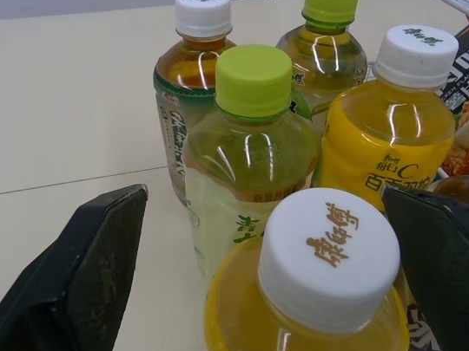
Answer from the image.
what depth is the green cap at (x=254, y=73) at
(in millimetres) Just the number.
126
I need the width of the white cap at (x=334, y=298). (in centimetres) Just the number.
2.8
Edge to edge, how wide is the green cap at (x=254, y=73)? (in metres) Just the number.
0.028
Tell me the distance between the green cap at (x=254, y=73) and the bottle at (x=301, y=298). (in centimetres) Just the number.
8.3
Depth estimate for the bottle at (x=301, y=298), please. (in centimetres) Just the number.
7.0
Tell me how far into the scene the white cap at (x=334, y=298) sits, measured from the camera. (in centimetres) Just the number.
6.7
